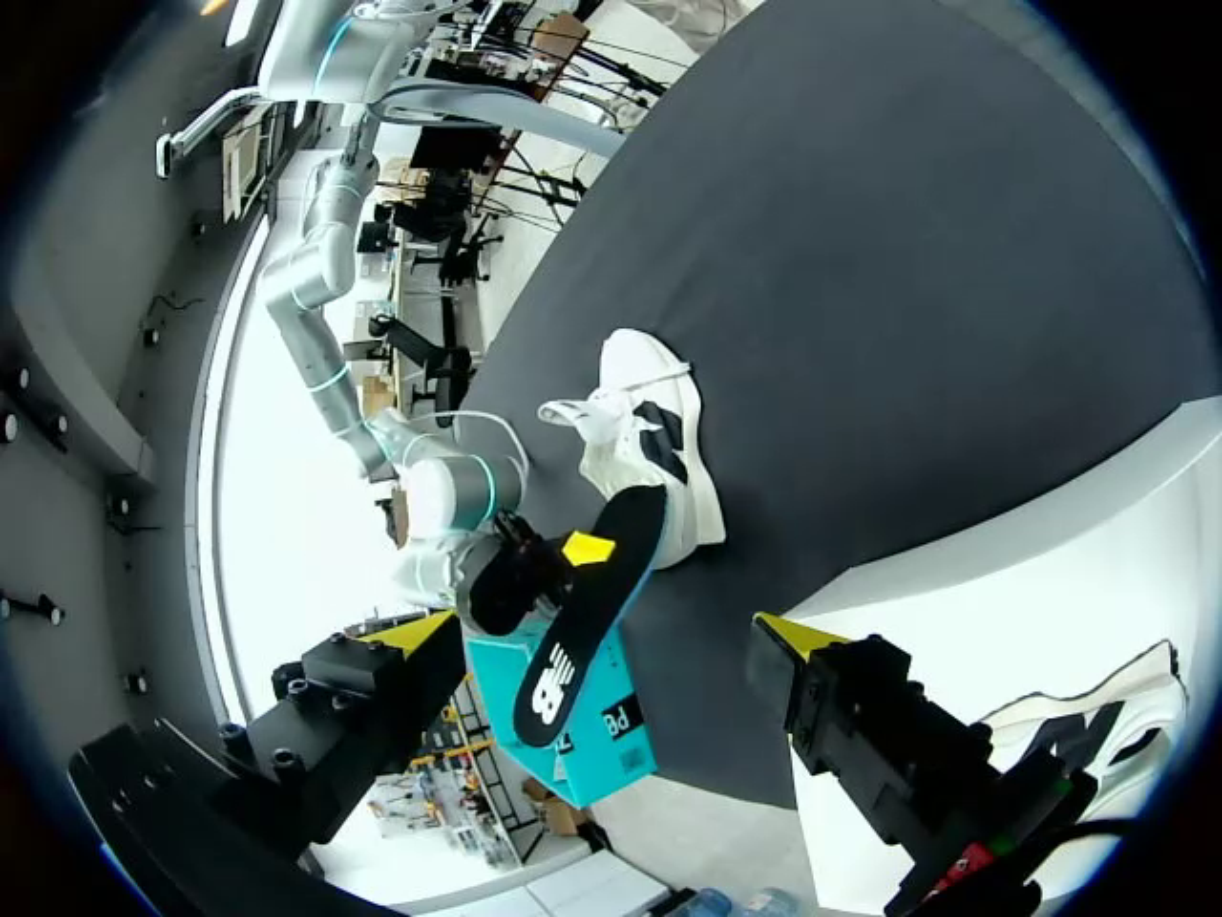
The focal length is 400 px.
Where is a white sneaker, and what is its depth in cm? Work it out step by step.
Pixel: (638, 425)
Opposite edges: (600, 490), (699, 412)
Size in the image = √((699 − 600)² + (490 − 412)²) = 126 px
True size ≈ 14.0 cm
Depth = focal length × true size / size in the image = 400 × 14.0 / 126 = 44.4 cm
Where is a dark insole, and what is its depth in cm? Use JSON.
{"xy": [634, 516], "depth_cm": 36.4}
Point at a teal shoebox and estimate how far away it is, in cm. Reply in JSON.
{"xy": [600, 755], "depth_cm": 50.1}
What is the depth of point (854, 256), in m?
0.27
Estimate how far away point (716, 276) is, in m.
0.40
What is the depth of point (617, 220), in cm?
53.2
